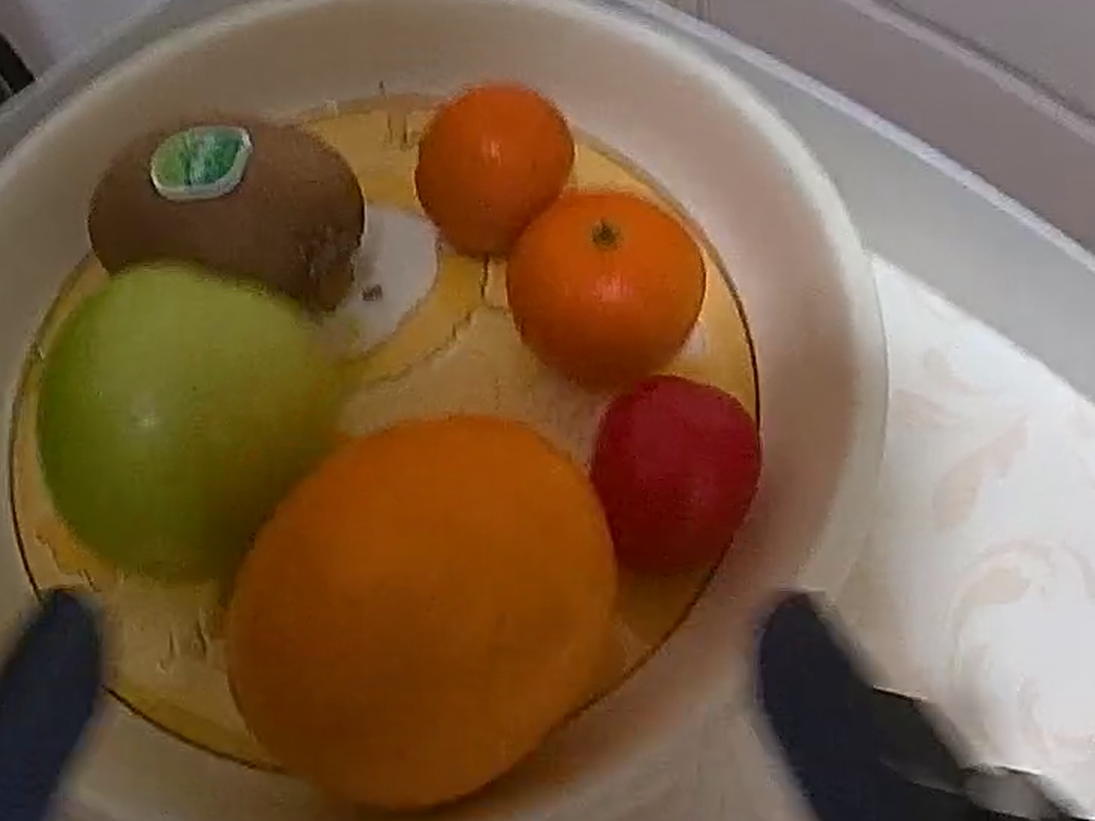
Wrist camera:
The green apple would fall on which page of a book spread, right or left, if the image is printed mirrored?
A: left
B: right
B: right

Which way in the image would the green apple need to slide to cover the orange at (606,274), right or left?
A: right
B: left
A: right

